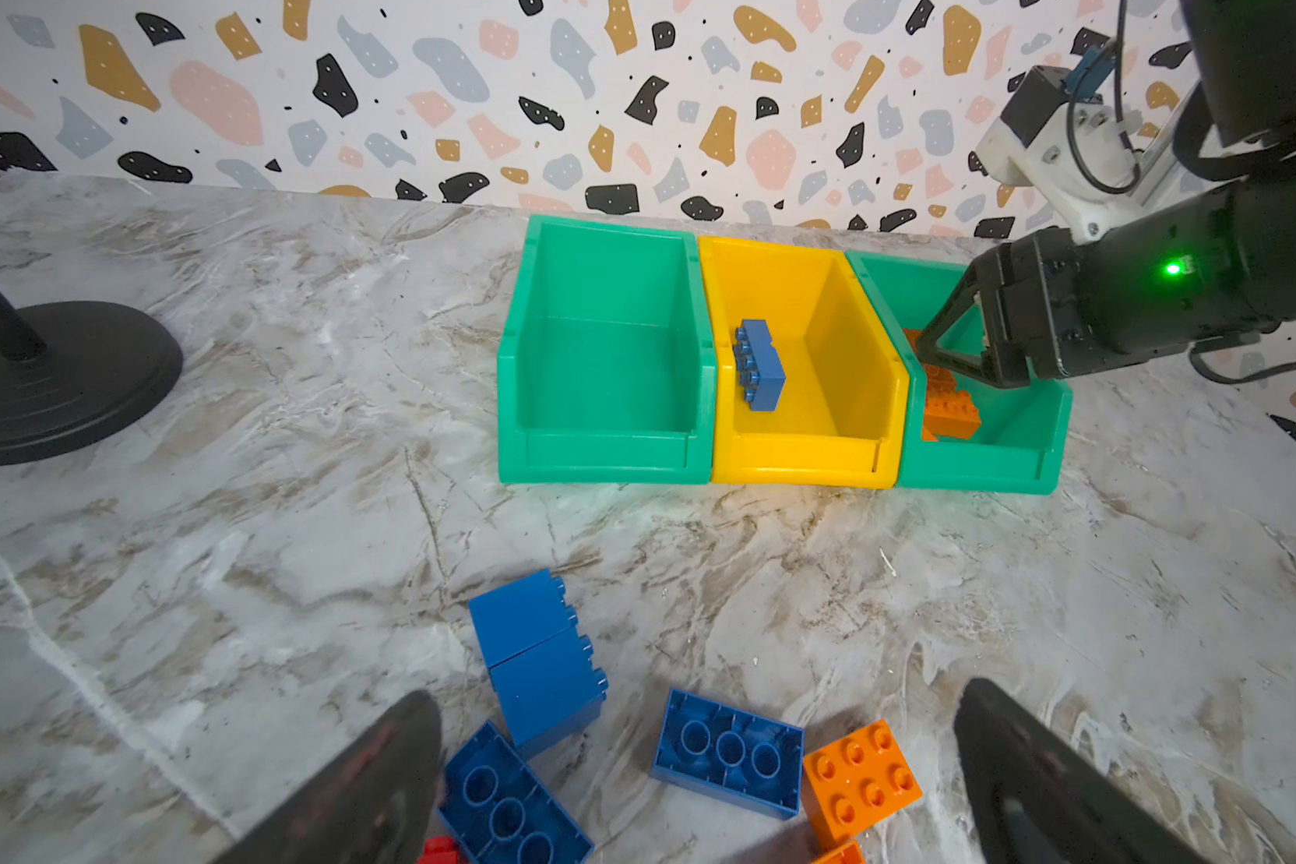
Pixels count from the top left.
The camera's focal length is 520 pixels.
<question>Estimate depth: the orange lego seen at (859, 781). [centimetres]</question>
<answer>Somewhere near 22.9 centimetres.</answer>
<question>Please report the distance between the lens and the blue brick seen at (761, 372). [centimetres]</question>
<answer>It's 37.2 centimetres away.</answer>
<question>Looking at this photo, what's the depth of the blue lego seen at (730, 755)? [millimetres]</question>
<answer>Around 231 millimetres.</answer>
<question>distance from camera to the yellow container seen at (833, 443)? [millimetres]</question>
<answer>It's roughly 320 millimetres from the lens.</answer>
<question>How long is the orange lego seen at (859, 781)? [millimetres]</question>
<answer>Around 50 millimetres, longest side.</answer>
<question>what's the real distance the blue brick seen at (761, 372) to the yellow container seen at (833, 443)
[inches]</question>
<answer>Around 3.1 inches, point to point.</answer>
